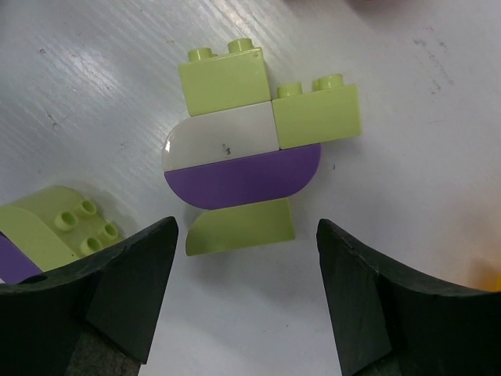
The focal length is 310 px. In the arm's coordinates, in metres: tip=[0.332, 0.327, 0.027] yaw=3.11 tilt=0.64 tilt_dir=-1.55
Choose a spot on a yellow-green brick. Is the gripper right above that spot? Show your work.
Yellow-green brick: pixel (220, 82)
Spot straight below the gripper: (245, 224)
Offset right in the image ≈ -0.006 m
Offset up in the image ≈ 0.064 m
Image right, in the arm's axes = (cos(yaw), sin(yaw)) = (cos(3.11), sin(3.11)) = (-1.000, 0.032)
Image up, in the arm's axes = (-sin(yaw), cos(yaw)) = (-0.032, -1.000)
Move = offset right × image right + offset up × image up = -0.006 × (-1.000, 0.032) + 0.064 × (-0.032, -1.000) = (0.004, -0.064) m
New position = tip + move = (0.332, 0.327) + (0.004, -0.064) = (0.336, 0.263) m
Length of the move = √(0.004² + (-0.064)²) = 0.064 m
Lined up (within 0.02 m)? 0.064 ≥ 0.02, so no
